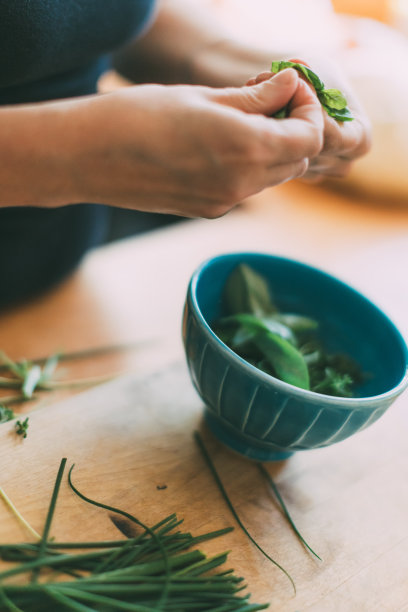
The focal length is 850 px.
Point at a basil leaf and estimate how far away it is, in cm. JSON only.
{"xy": [276, 351], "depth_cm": 48.1}
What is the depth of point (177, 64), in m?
0.682
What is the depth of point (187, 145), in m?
0.425
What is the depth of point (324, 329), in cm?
55.7
